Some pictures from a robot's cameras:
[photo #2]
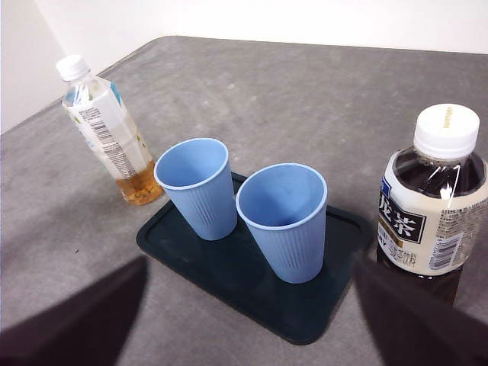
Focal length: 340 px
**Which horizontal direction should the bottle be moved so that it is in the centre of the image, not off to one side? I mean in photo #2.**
right

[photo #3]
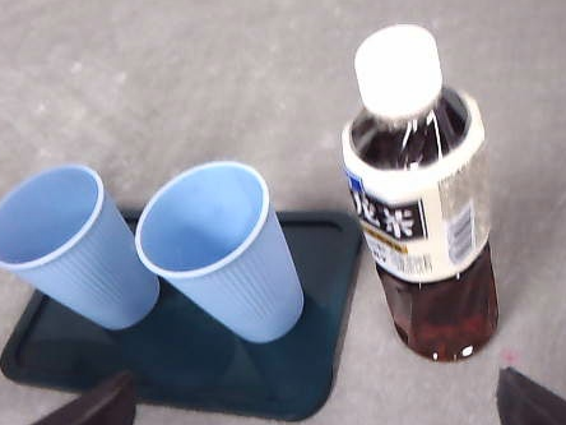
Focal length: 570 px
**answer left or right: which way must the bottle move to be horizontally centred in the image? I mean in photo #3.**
left

